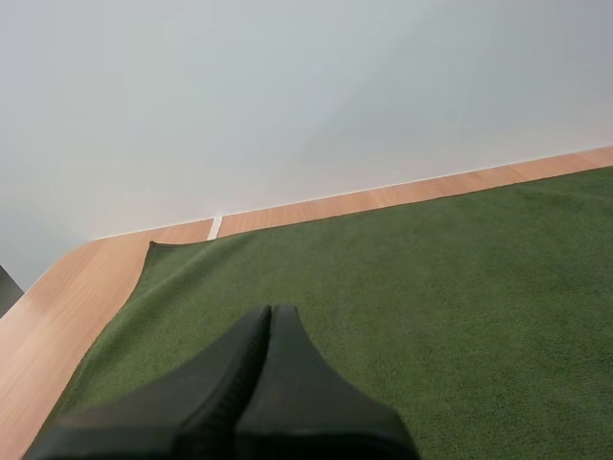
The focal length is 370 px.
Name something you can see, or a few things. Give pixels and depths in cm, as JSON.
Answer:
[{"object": "green cloth", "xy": [431, 288], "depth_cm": 30.9}]

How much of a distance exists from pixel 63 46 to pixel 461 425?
495 mm

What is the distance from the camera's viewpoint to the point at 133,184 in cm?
47.8

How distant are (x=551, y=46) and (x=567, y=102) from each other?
0.236ft

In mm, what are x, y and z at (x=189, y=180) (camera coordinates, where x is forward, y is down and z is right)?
(477, -61, -159)

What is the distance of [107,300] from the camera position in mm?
390

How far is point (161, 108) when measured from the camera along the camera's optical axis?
427 millimetres

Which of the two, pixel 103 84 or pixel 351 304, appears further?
pixel 103 84

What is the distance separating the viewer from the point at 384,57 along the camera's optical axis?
0.404 m

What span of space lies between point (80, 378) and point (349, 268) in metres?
0.243

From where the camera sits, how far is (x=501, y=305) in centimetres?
28.0

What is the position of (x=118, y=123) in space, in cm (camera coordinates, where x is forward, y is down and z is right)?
(43.5, -12.3, -22.9)

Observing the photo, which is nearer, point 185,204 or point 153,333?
point 153,333

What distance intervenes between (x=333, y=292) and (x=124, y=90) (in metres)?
0.324

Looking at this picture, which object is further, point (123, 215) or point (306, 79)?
point (123, 215)

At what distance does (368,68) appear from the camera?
0.410m

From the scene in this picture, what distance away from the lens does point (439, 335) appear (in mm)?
268

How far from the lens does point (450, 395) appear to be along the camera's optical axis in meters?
0.229
